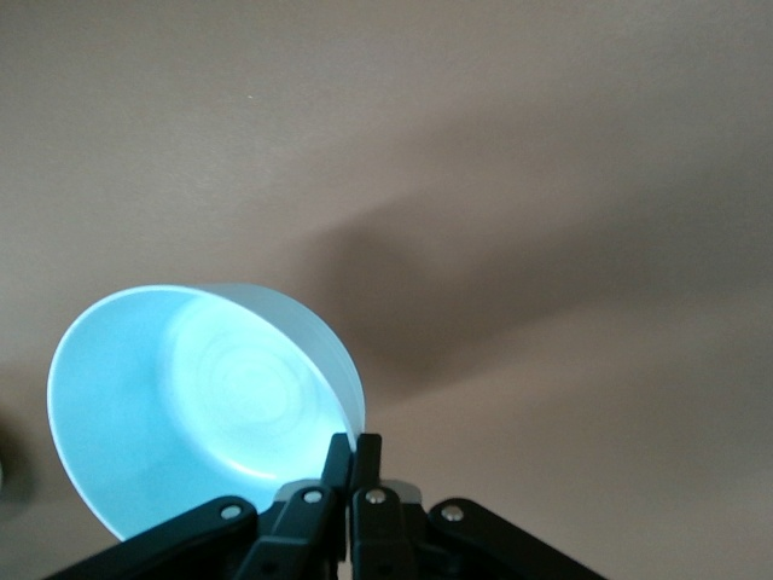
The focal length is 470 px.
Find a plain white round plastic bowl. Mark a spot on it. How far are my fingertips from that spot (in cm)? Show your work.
Where the fingertips would meet: at (358, 462), depth ≈ 16.4 cm
Plain white round plastic bowl: at (195, 395), depth ≈ 20.2 cm
Ahead = object depth - fingertip depth = 20.2 - 16.4 = 3.8 cm
Right of the fingertips ≈ -7.4 cm
Down from the fingertips ≈ -1.5 cm
Distance = sqrt(ahead^2 + right^2 + down^2) = sqrt(3.8^2 + (-7.4)^2 + (-1.5)^2) = 8.5 cm
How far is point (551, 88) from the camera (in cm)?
24.9
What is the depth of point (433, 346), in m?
0.299
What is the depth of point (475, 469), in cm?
32.5
